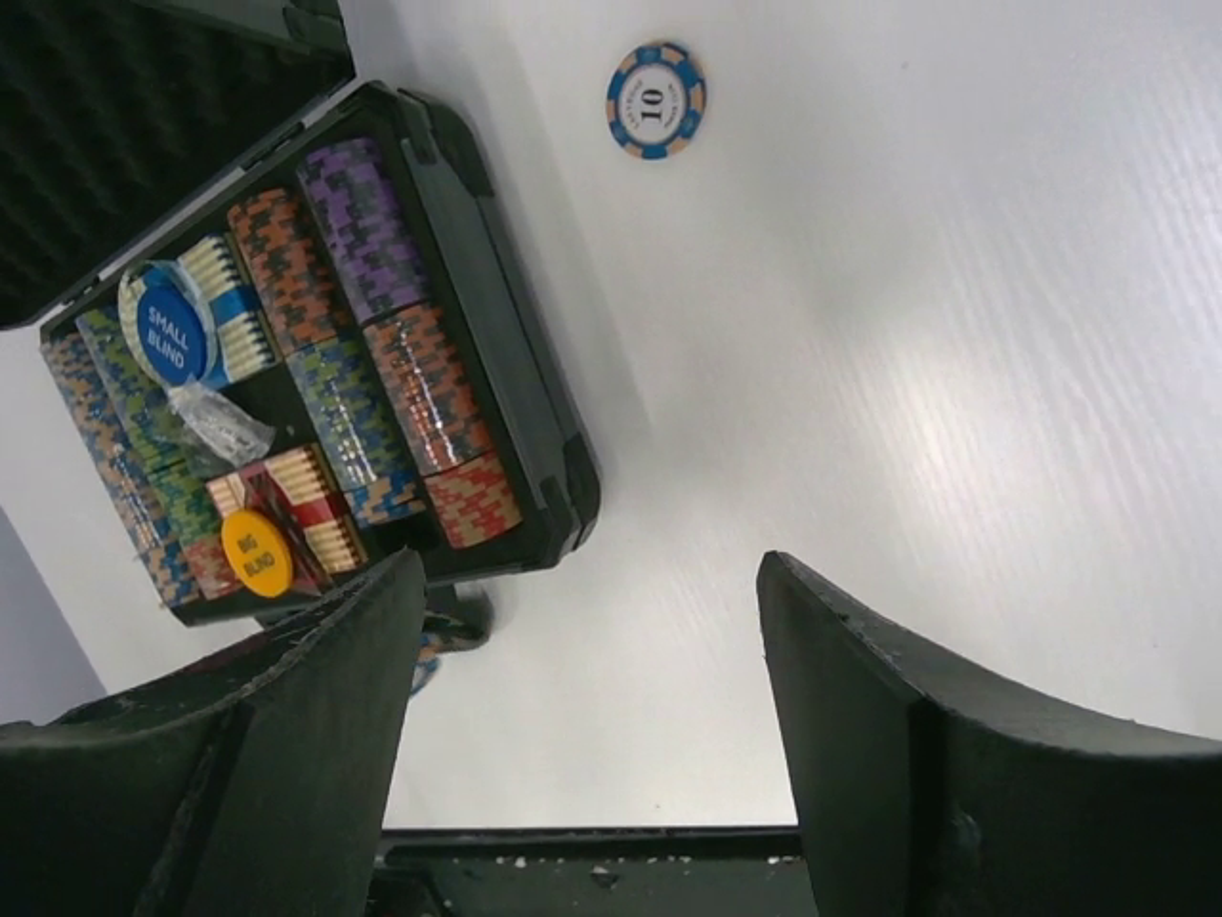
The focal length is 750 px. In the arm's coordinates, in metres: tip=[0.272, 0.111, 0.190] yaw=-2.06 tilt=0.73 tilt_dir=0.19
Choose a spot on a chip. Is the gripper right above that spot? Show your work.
Chip: at (655, 94)
Going straight down, the gripper lands at: (815, 394)
Gap right in the image ≈ -0.070 m
Gap up in the image ≈ 0.111 m
Image right, in the arm's axes = (cos(yaw), sin(yaw)) = (cos(-2.06), sin(-2.06)) = (-0.470, -0.883)
Image up, in the arm's axes = (-sin(yaw), cos(yaw)) = (0.883, -0.470)
Move = gap right × image right + gap up × image up = -0.070 × (-0.470, -0.883) + 0.111 × (0.883, -0.470) = (0.131, 0.010) m
Target = tip + move = (0.272, 0.111) + (0.131, 0.010) = (0.403, 0.121) m
Distance to move = √(0.131² + 0.010²) = 0.131 m
Lined up (within 0.02 m)? 0.131 ≥ 0.02, so no
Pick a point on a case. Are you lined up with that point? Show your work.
Case: at (159, 134)
Going straight down, the gripper lands at: (815, 394)
Gap right in the image ≈ -0.267 m
Gap up in the image ≈ 0.097 m
Image right, in the arm's axes = (cos(yaw), sin(yaw)) = (cos(-2.06), sin(-2.06)) = (-0.470, -0.883)
Image up, in the arm's axes = (-sin(yaw), cos(yaw)) = (0.883, -0.470)
Move = gap right × image right + gap up × image up = -0.267 × (-0.470, -0.883) + 0.097 × (0.883, -0.470) = (0.211, 0.190) m
Target = tip + move = (0.272, 0.111) + (0.211, 0.190) = (0.483, 0.301) m
Distance to move = √(0.211² + 0.190²) = 0.284 m
Lined up (within 0.02 m)? 0.284 ≥ 0.02, so no
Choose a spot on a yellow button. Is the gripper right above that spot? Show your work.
Yellow button: at (256, 549)
Going straight down, the gripper lands at: (815, 394)
Gap right in the image ≈ -0.257 m
Gap up in the image ≈ -0.098 m
Image right, in the arm's axes = (cos(yaw), sin(yaw)) = (cos(-2.06), sin(-2.06)) = (-0.470, -0.883)
Image up, in the arm's axes = (-sin(yaw), cos(yaw)) = (0.883, -0.470)
Move = gap right × image right + gap up × image up = -0.257 × (-0.470, -0.883) + (-0.098) × (0.883, -0.470) = (0.034, 0.273) m
Target = tip + move = (0.272, 0.111) + (0.034, 0.273) = (0.306, 0.384) m
Distance to move = √(0.034² + 0.273²) = 0.275 m
Lined up (within 0.02 m)? 0.275 ≥ 0.02, so no
